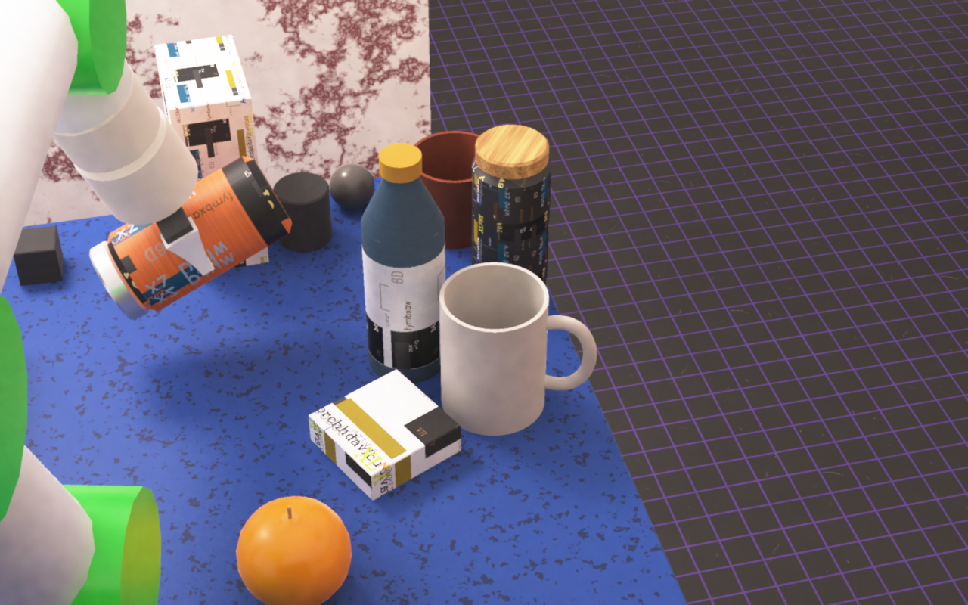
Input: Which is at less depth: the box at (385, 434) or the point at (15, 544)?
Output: The point at (15, 544)
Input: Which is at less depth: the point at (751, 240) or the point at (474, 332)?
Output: The point at (474, 332)
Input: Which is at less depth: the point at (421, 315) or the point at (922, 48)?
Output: The point at (421, 315)
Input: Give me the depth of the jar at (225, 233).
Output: 110.9 cm
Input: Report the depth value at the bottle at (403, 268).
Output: 109.0 cm
